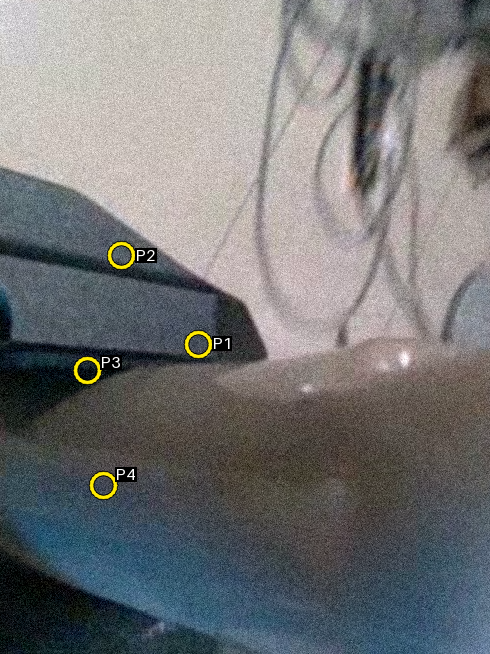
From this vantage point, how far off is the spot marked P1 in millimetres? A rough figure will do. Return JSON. {"answer_mm": 72}
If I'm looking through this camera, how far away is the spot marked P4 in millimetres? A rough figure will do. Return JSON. {"answer_mm": 62}
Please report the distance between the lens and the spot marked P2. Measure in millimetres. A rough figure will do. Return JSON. {"answer_mm": 70}
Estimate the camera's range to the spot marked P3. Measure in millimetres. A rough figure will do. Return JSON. {"answer_mm": 70}
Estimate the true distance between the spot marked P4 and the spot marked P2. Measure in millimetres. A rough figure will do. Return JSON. {"answer_mm": 20}
